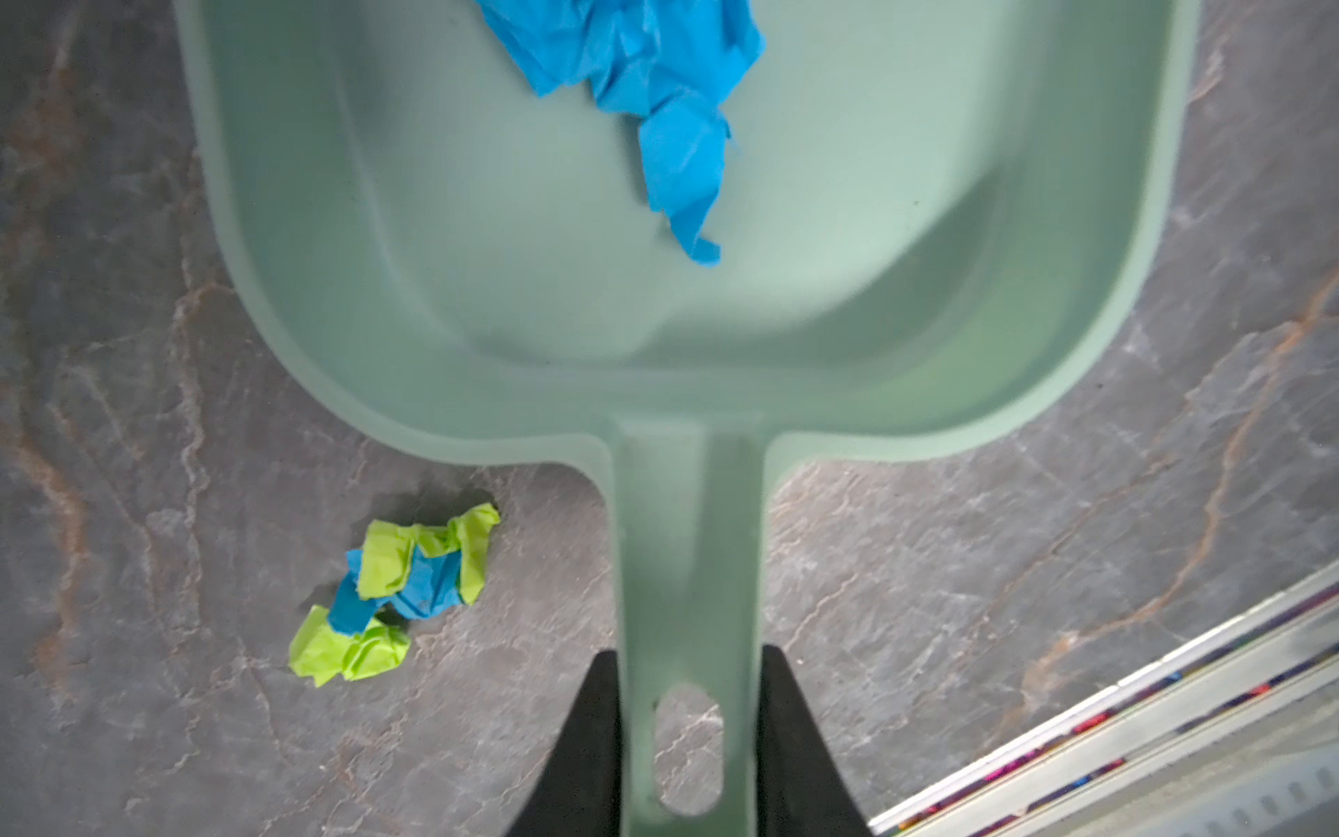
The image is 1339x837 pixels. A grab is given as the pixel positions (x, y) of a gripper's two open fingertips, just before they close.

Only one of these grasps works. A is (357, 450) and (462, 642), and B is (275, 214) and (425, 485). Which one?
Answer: A

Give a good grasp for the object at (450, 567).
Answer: [[388, 470], [459, 621]]

